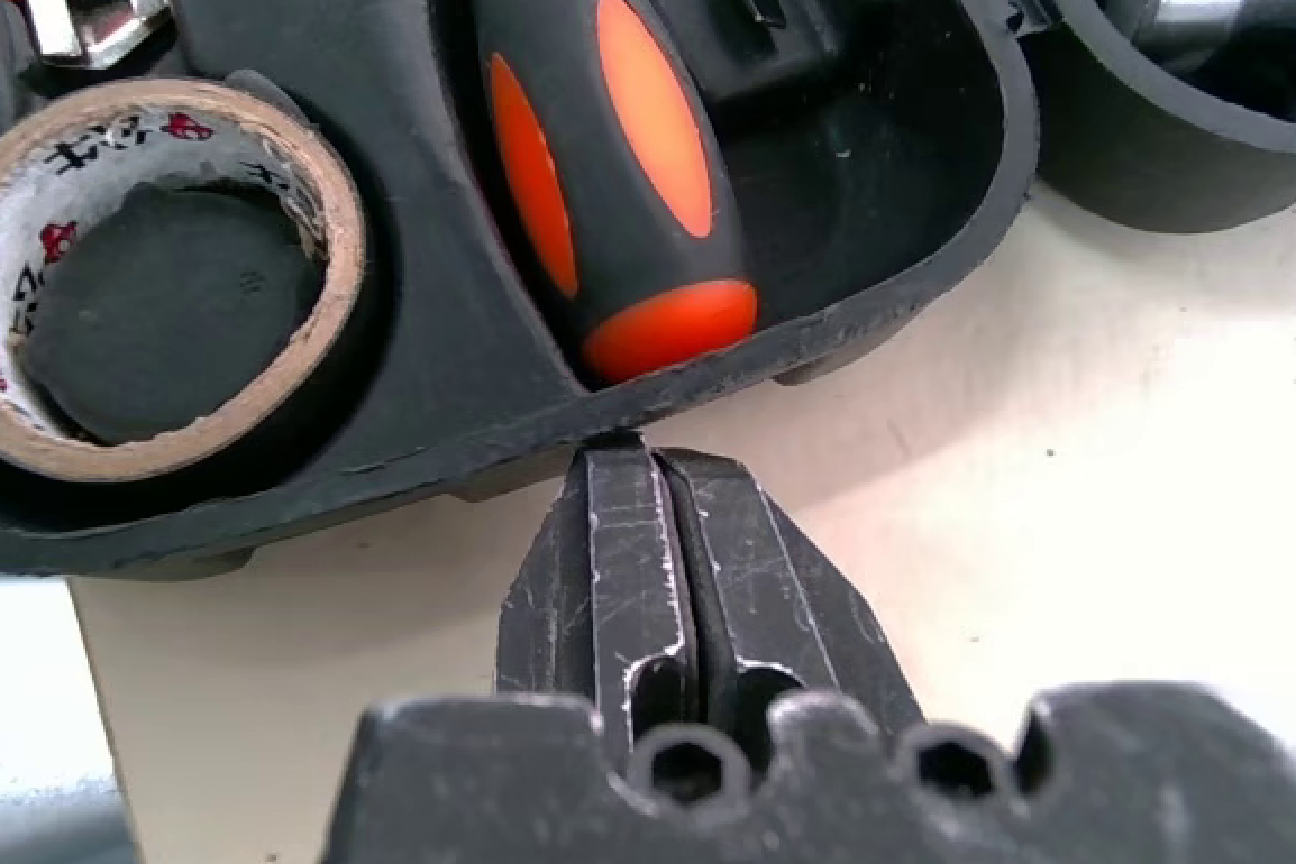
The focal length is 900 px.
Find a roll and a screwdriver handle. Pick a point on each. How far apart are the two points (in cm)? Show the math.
Roll: pixel (140, 279), depth ~ 11.2 cm
Screwdriver handle: pixel (612, 167), depth ~ 10.3 cm
Difference across the image ~ 6.0 cm
Depth difference = 11.2 - 10.3 = 0.9 cm
Distance = sqrt(difference across the image**2 + depth difference**2) = sqrt(6.0**2 + 0.9**2) = 6.1 cm
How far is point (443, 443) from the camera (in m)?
0.093
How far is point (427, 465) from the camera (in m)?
0.092
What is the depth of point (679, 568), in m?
0.072
